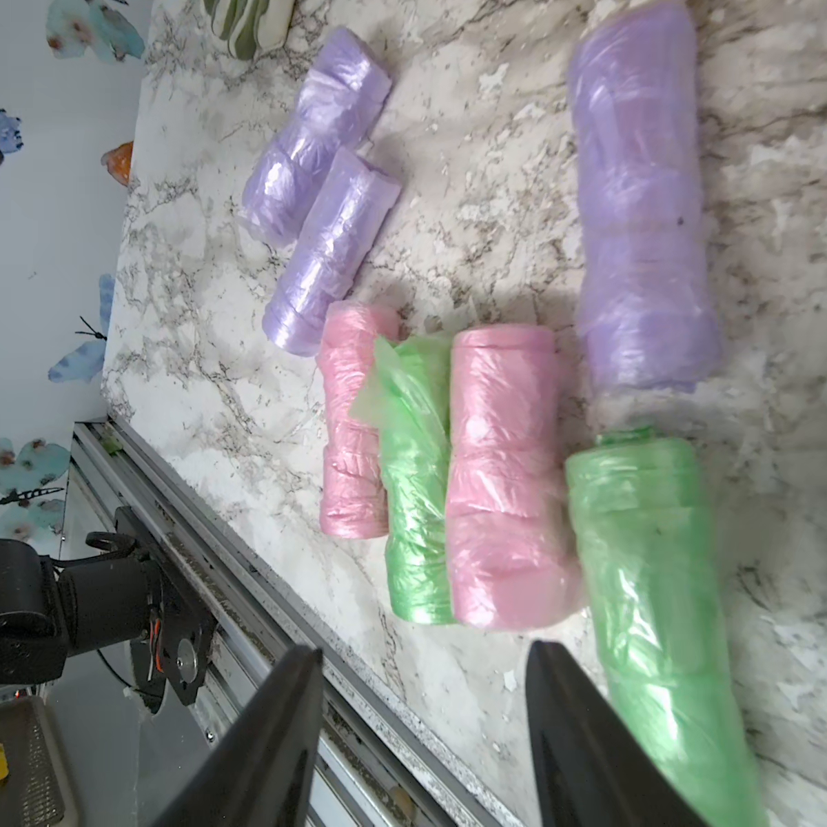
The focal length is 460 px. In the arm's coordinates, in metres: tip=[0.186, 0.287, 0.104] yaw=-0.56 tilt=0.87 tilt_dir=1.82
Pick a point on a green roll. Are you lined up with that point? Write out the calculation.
Green roll: at (657, 573)
Where the gripper would land if lowered straight down: (568, 591)
Error right in the picture ≈ 0.030 m
Error up in the picture ≈ 0.012 m
Picture right, in the arm's axes = (cos(yaw), sin(yaw)) = (cos(-0.56), sin(-0.56)) = (0.847, -0.531)
Picture up, in the arm's axes = (-sin(yaw), cos(yaw)) = (0.531, 0.847)
Move = error right × picture right + error up × picture up = 0.030 × (0.847, -0.531) + 0.012 × (0.531, 0.847) = (0.032, -0.006) m
Target = tip + move = (0.186, 0.287) + (0.032, -0.006) = (0.218, 0.281) m
Length of the move = √(0.032² + (-0.006)²) = 0.033 m
Lined up (within 0.02 m)? 0.033 ≥ 0.02, so no
